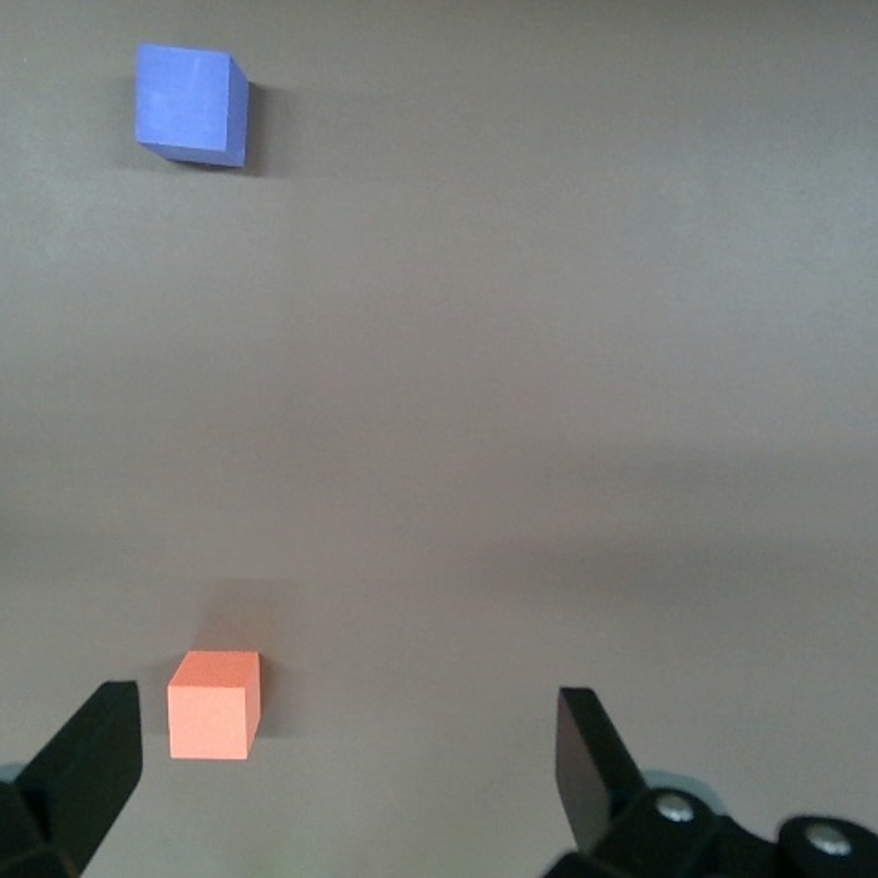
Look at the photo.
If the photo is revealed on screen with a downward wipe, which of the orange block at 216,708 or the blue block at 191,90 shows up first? the blue block
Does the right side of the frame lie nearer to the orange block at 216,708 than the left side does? no
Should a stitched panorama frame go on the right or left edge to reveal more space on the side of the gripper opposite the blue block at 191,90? right
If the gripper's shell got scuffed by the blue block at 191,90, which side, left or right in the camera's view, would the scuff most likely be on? left
